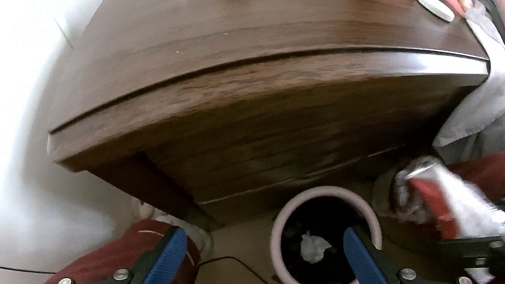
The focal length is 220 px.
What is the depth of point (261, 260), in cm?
51.7
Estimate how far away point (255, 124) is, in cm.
14.4
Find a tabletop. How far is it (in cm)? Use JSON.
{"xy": [262, 4], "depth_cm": 11.7}
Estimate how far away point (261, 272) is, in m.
0.506
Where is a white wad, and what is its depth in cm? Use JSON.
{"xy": [313, 246], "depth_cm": 42.7}
